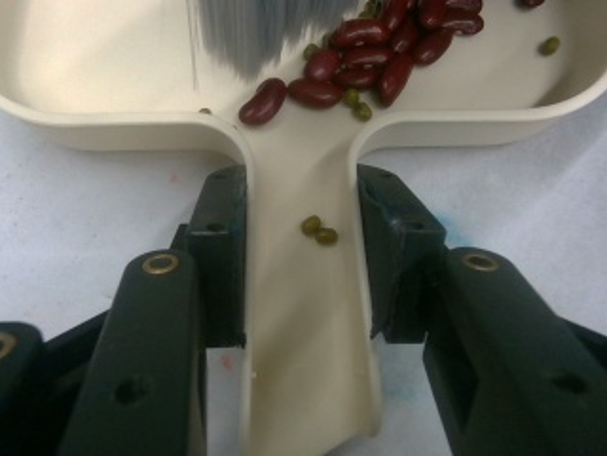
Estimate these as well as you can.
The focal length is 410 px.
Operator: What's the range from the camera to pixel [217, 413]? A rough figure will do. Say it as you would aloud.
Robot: One hundred two millimetres.
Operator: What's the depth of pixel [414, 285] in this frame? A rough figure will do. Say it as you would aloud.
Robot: Sixty-eight millimetres.
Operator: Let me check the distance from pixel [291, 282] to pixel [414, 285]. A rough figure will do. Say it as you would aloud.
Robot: Thirty-five millimetres.
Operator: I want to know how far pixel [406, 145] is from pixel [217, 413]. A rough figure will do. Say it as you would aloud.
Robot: Eighty-three millimetres.
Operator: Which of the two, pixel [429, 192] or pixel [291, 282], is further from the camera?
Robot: Pixel [429, 192].
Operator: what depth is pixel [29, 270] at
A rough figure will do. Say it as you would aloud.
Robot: One hundred ten millimetres.
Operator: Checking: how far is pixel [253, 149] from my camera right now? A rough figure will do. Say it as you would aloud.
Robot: One hundred five millimetres.
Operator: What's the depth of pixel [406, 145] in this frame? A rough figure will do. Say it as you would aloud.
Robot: One hundred eight millimetres.
